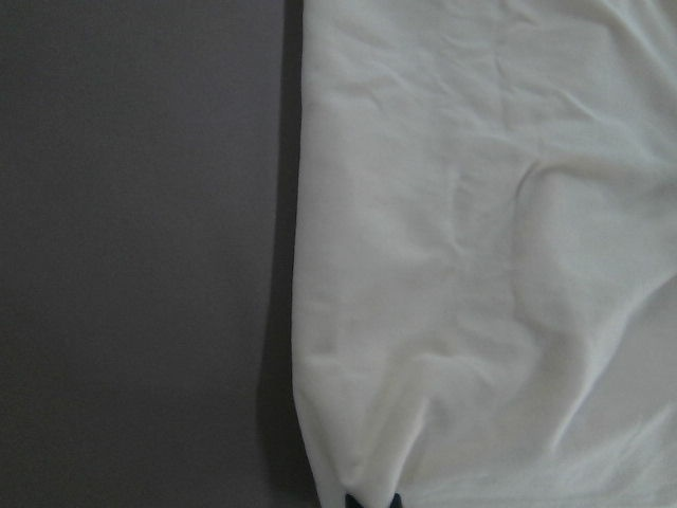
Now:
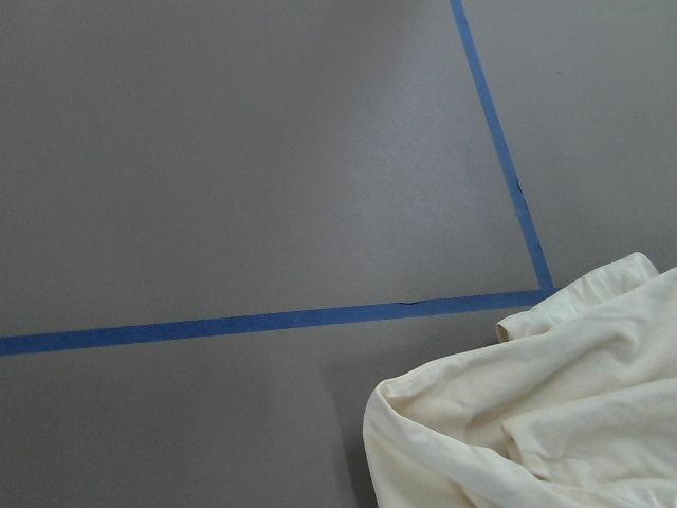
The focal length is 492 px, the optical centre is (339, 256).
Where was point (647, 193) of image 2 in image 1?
out of view
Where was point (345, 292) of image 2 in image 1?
out of view
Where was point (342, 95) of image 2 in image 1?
out of view
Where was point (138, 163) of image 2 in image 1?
out of view
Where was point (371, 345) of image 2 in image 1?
out of view
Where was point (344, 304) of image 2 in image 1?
out of view
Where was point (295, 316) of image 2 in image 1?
out of view
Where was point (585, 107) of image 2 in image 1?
out of view
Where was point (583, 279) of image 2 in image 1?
out of view
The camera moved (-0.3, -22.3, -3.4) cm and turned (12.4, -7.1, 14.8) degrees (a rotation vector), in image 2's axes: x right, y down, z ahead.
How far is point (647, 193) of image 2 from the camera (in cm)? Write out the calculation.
Match in image 1: out of view, so can't triangulate
Depth by eye ≈ 37.0 cm
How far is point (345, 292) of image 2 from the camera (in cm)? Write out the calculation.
Match in image 1: out of view, so can't triangulate
Depth by eye ≈ 29.9 cm
